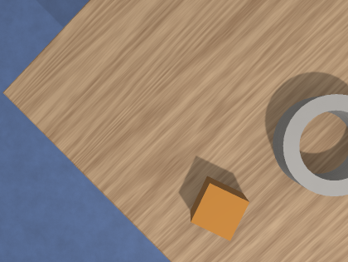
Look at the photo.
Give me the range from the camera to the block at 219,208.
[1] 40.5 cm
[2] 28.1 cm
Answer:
1
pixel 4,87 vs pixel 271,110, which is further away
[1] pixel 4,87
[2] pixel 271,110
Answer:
1
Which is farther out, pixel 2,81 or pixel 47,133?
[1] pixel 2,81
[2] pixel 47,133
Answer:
1
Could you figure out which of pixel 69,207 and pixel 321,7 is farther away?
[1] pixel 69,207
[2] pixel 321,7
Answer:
1
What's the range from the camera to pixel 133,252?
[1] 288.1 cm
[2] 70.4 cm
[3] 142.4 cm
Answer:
3
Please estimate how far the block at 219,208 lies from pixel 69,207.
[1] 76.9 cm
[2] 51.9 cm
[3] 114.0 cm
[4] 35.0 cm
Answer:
3
